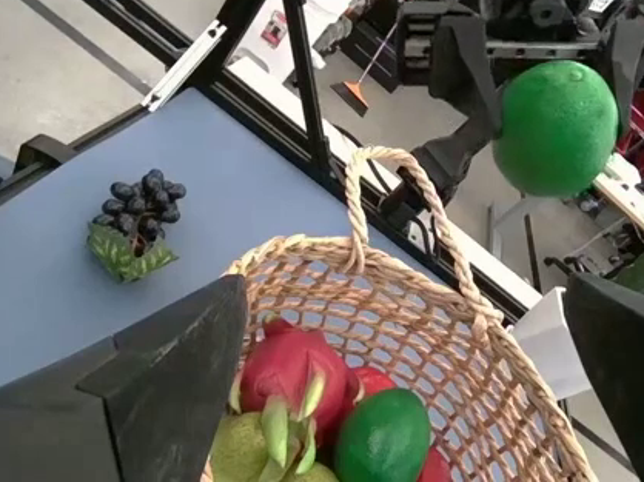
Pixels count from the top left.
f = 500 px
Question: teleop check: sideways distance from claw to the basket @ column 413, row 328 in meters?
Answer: For the basket: 0.038 metres right.

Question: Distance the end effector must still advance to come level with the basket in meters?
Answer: The basket: 0.267 metres.

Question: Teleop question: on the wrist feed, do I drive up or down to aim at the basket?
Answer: Down in the wrist-cam view.

